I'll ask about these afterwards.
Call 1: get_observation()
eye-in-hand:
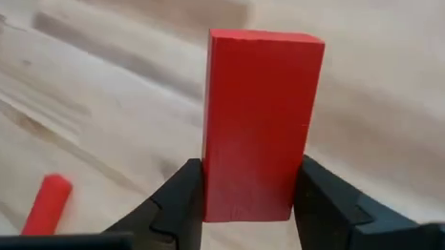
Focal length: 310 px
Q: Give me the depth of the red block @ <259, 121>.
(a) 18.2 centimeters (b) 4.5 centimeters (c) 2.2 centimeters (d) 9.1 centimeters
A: (d)
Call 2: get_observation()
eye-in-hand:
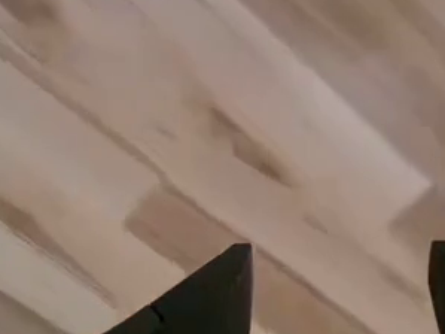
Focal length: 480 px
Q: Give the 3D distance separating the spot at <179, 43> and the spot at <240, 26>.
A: 2.9 centimeters.
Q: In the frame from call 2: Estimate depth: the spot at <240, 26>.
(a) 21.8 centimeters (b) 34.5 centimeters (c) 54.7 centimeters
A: (a)
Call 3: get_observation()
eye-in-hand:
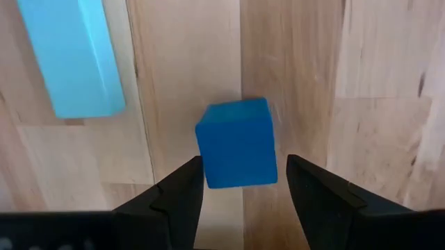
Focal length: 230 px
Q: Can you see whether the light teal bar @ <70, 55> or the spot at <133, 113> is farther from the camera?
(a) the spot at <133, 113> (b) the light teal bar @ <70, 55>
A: (a)
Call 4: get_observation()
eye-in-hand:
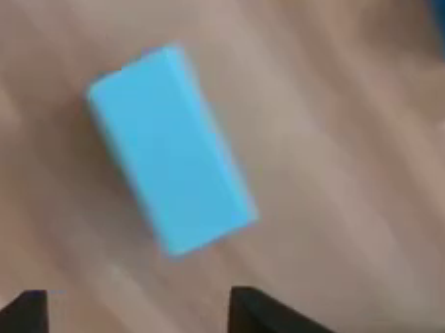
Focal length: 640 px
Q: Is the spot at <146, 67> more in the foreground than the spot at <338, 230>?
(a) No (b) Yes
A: (b)
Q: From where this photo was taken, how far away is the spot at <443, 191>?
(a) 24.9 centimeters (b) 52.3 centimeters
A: (a)
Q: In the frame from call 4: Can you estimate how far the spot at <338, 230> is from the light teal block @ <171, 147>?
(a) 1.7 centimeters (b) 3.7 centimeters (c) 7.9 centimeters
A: (c)
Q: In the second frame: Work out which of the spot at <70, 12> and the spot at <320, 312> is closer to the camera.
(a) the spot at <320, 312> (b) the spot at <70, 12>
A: (b)
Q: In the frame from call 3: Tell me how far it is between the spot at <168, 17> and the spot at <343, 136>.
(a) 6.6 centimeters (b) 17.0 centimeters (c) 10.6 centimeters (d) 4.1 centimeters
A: (c)
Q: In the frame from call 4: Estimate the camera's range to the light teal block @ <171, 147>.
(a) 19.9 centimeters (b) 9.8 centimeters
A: (a)
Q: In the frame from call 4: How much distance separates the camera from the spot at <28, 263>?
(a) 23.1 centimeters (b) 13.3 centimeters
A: (a)
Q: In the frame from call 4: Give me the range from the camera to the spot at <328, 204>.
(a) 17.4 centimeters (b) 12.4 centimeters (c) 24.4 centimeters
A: (c)
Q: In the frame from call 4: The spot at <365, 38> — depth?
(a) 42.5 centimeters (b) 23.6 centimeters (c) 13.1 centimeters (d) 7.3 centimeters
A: (b)
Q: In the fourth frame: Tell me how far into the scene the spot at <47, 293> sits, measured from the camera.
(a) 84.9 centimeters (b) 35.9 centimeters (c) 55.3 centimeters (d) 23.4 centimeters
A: (d)
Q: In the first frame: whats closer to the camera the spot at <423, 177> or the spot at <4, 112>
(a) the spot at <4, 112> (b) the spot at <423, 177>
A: (b)
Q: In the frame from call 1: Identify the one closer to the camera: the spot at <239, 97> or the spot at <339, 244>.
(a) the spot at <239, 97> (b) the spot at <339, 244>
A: (b)
